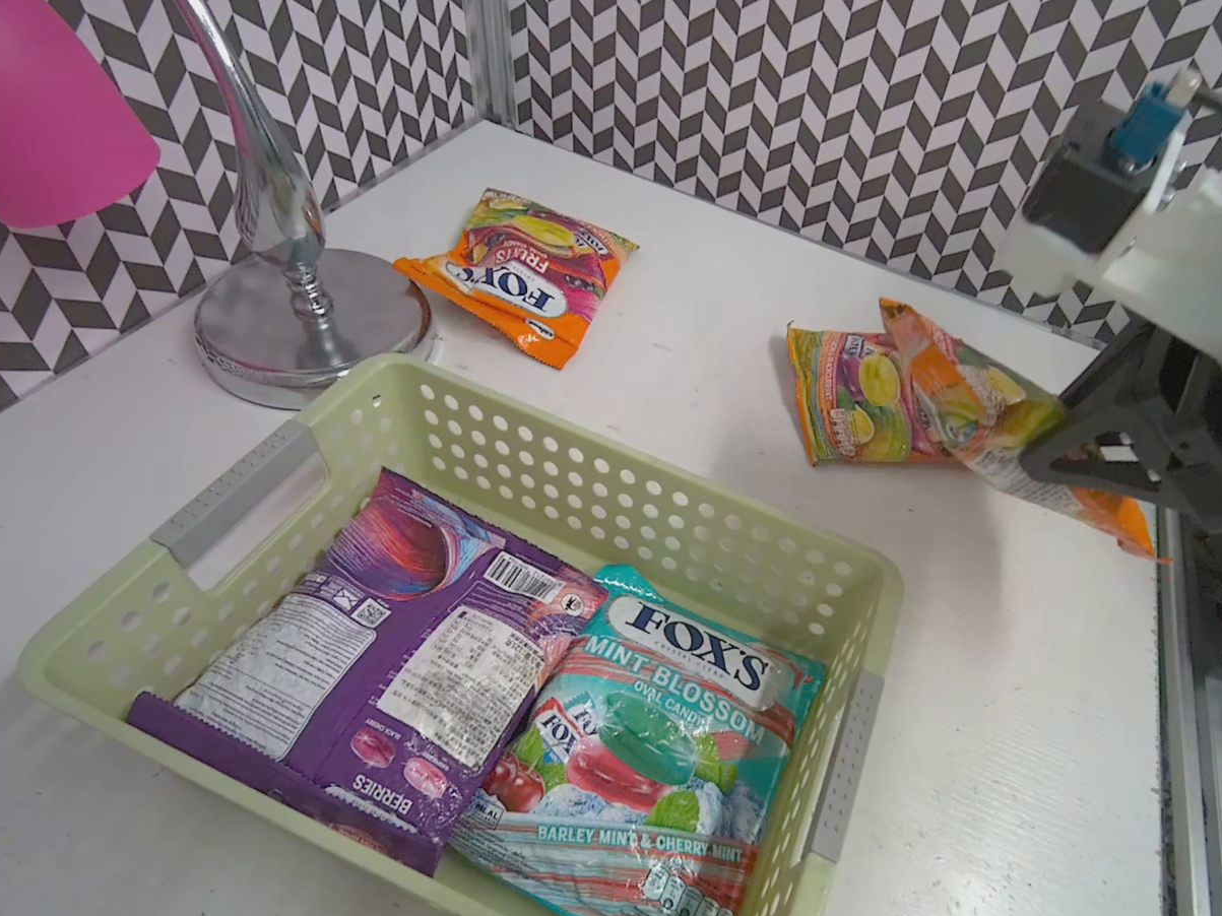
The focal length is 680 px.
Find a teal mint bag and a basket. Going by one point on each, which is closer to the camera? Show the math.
Teal mint bag: at (615, 818), depth ≈ 30.1 cm
Basket: at (547, 479), depth ≈ 38.5 cm
Depths: 30.1 < 38.5
Closer to the camera: teal mint bag
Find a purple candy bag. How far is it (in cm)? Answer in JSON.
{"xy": [364, 704], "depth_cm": 29.5}
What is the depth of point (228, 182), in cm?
51.7
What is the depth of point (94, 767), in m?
0.309
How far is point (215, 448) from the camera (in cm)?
43.1
